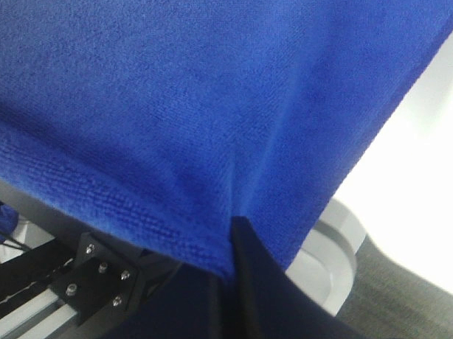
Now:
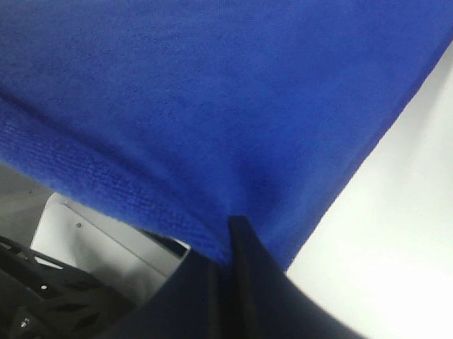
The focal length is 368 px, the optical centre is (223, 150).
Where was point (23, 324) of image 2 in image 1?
[86, 249]
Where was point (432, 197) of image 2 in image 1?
out of view
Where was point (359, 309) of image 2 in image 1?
out of view
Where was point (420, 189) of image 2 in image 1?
out of view
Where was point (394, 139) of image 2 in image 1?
out of view
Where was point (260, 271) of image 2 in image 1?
on the gripper
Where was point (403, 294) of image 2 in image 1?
out of view
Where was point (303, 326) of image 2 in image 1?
on the gripper
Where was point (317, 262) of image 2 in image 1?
[432, 159]
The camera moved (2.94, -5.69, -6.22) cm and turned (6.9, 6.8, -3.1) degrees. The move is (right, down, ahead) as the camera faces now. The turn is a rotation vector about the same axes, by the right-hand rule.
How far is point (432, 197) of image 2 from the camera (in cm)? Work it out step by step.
Match in image 1: out of view, so can't triangulate
Estimated depth ≈ 30.8 cm
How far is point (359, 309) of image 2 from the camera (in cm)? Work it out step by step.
Match in image 1: out of view, so can't triangulate
Estimated depth ≈ 33.6 cm
